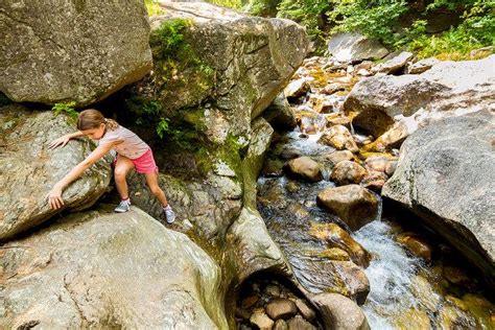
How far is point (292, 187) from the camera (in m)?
7.014
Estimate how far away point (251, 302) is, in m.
4.363
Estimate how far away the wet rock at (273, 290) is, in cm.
448.0
